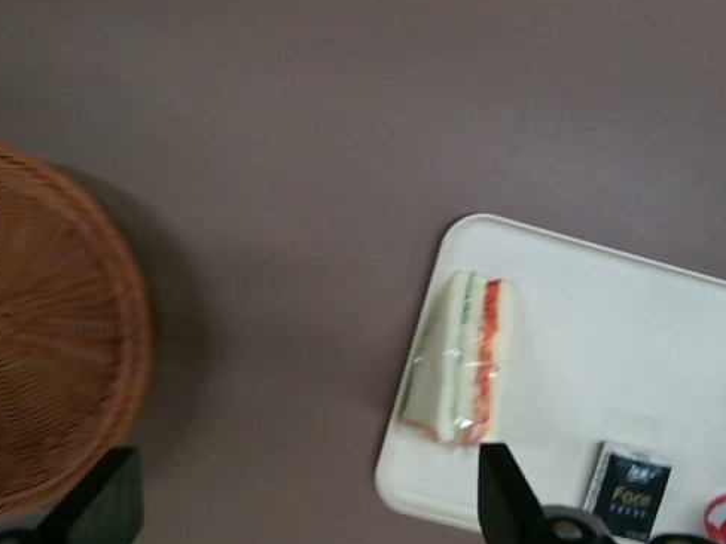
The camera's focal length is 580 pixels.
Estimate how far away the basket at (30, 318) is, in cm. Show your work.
True size ≈ 27.4 cm
Edges: (29, 156), (29, 509)
Size in the image = 509 - 156 = 353 px
Depth = focal length · true size / size in the image = 580 · 27.4 / 353 = 45.0 cm
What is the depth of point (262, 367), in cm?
49.2
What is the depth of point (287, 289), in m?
0.485
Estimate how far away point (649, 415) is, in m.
0.496
